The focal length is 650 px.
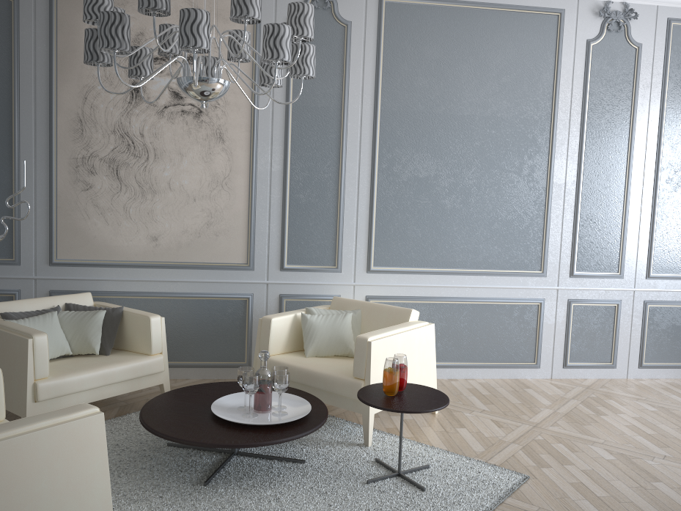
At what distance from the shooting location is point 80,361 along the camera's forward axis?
11.4ft

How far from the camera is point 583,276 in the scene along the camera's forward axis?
464 centimetres

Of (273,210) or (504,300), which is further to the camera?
(504,300)

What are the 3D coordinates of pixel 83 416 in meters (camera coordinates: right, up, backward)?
(-0.83, -0.52, -2.09)

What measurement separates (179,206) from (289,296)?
3.06 ft

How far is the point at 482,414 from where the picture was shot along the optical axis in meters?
3.88

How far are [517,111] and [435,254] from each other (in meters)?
1.13

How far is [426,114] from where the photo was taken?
437cm

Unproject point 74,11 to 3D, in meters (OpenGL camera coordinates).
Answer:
(-1.65, 1.51, -4.00)

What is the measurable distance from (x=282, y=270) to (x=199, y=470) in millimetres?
1667

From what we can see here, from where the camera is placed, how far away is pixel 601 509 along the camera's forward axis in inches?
108

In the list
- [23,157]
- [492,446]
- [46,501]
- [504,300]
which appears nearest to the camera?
[46,501]

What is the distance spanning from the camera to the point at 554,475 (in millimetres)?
3071

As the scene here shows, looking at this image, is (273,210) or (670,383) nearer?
(273,210)

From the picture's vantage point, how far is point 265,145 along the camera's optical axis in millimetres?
4244

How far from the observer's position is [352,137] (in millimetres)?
4319

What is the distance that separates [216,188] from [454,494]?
2420mm

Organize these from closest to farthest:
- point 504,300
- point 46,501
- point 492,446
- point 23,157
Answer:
point 46,501 < point 492,446 < point 23,157 < point 504,300

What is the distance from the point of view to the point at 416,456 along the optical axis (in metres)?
3.19

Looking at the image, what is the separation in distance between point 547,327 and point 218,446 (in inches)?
111

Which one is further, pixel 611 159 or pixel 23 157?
pixel 611 159

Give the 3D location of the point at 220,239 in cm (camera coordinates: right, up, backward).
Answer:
(-79, 11, -427)

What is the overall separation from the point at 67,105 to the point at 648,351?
436cm
